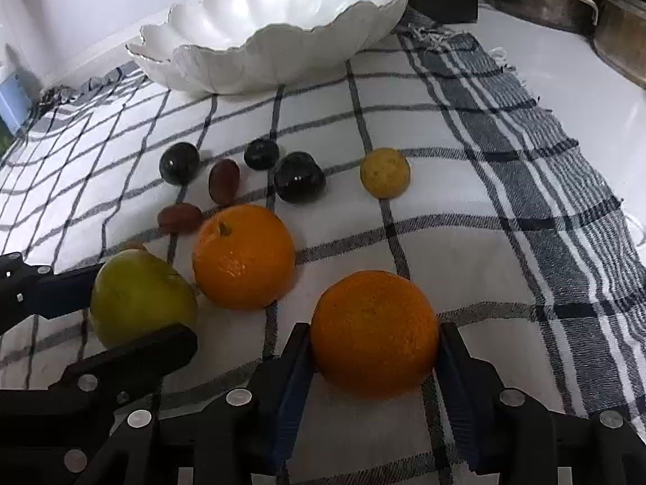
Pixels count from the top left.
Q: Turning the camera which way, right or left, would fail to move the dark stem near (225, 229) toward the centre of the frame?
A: right
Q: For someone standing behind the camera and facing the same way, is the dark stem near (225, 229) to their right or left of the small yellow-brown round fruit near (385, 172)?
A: left
